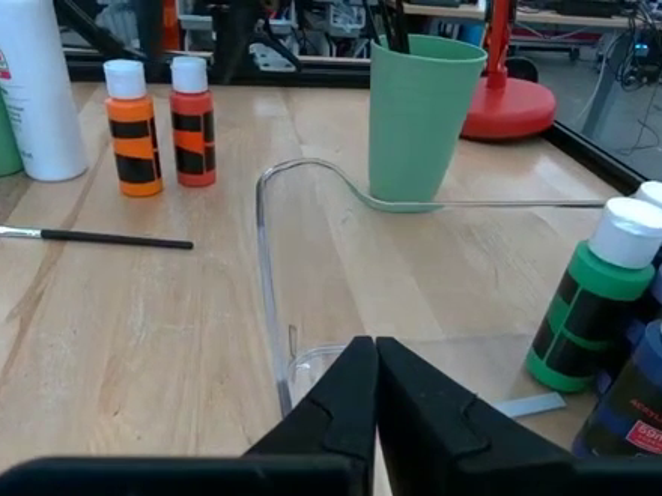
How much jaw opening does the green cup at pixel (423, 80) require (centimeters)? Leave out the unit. 7.1
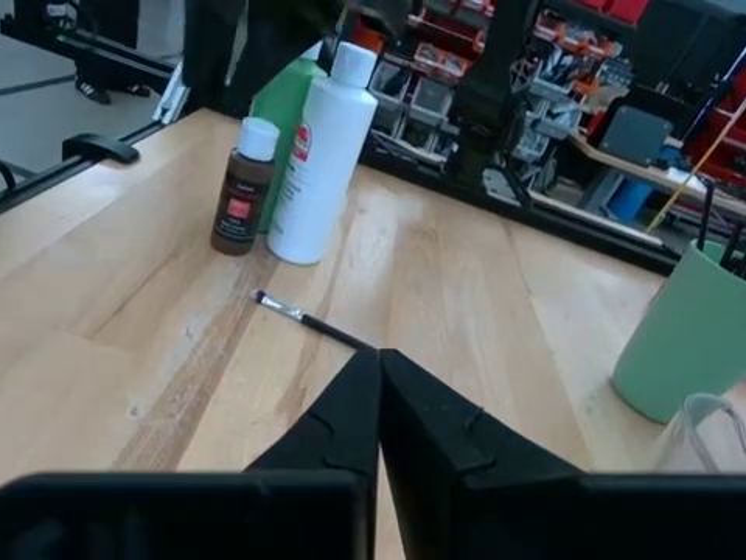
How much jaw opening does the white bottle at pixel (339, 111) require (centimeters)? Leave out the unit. 4.6
